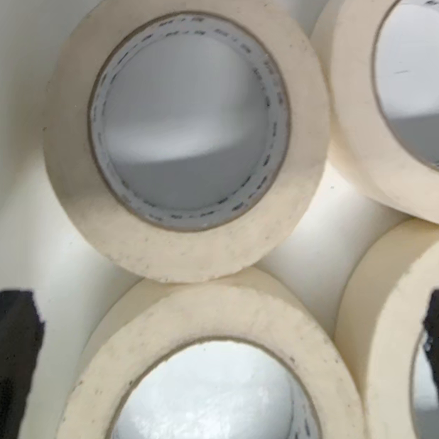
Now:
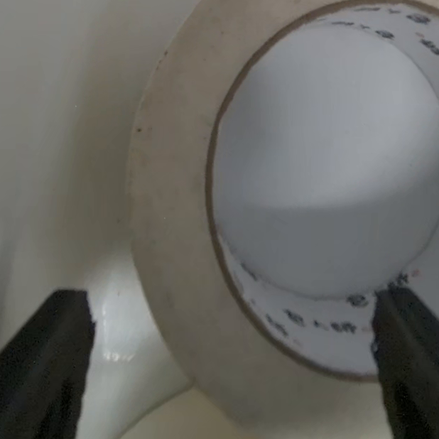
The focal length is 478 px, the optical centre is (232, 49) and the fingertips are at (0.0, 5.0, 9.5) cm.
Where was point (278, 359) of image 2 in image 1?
[156, 232]
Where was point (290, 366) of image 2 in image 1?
[163, 233]
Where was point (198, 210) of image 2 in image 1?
[90, 162]
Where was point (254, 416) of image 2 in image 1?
[149, 266]
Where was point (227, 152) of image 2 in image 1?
[113, 130]
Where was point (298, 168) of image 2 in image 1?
[170, 129]
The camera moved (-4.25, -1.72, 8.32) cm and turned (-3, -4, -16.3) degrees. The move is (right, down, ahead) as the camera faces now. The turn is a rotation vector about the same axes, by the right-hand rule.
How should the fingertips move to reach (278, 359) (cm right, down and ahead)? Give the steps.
Match in image 1: (156, 232)
Lens distortion: small
Corrected for the turn = (156, 232) rotated by (3, 4, 16.3) degrees = (147, 179)
Shift in y = 179 - 359 = -180 px
Pixels from centre = 179 - 49 = 130 px
Depth = (focal length * move down - pixels from centre * move ahead) / shift = (478 * (-1.72) - 130 * 8.32) / (-180) = (-822.16 - 1081.6) / (-180) = -1903.76 / (-180) = 10.6 cm
Right of the camera: about 1.0 cm
Down from the camera: about 6.5 cm
From the fingertips = (right, down, depth) - fingertips = (1.0, 6.5, 10.6) - (0.0, 5.0, 9.5) = (1.0, 1.5, 1.1) cm
Is that point where the fingertips would close? maybe
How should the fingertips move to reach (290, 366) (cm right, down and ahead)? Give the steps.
Match in image 1: (163, 233)
Lens distortion: small
Corrected for the turn = (163, 233) rotated by (3, 4, 16.3) degrees = (153, 182)
Shift in y = 182 - 366 = -184 px
Pixels from centre = 182 - 49 = 133 px
Depth = (focal length * move down - pixels from centre * move ahead) / shift = (478 * (-1.72) - 133 * 8.32) / (-184) = (-822.16 - 1106.56) / (-184) = -1928.72 / (-184) = 10.5 cm
Right of the camera: about 1.3 cm
Down from the camera: about 6.5 cm
From the fingertips = (right, down, depth) - fingertips = (1.3, 6.5, 10.5) - (0.0, 5.0, 9.5) = (1.3, 1.5, 1.0) cm
Is that point where the fingertips would close? maybe
